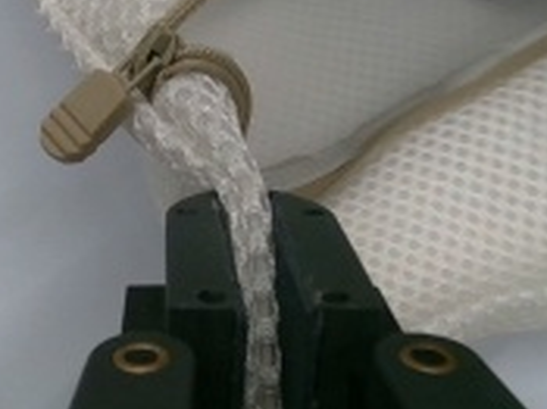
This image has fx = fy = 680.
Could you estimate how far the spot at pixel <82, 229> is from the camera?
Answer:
About 6.6 in
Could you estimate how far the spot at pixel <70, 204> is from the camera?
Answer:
About 6.8 in
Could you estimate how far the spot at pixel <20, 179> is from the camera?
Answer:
About 6.9 in
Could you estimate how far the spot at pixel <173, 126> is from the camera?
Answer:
About 4.1 in
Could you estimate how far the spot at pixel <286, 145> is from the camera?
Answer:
About 7.0 in
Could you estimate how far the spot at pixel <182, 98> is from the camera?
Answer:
About 4.0 in
